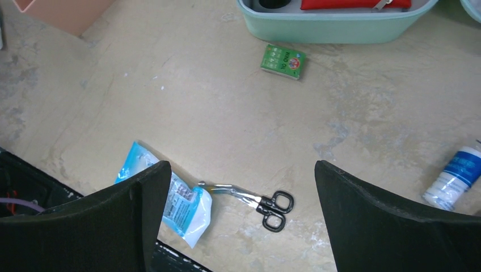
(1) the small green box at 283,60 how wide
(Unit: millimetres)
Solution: 36 mm
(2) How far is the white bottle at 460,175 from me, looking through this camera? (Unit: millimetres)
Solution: 293 mm
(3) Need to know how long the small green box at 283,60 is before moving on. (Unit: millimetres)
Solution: 55 mm
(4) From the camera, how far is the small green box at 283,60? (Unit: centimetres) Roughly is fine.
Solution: 34 cm
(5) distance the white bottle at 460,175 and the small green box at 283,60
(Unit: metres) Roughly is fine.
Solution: 0.26 m
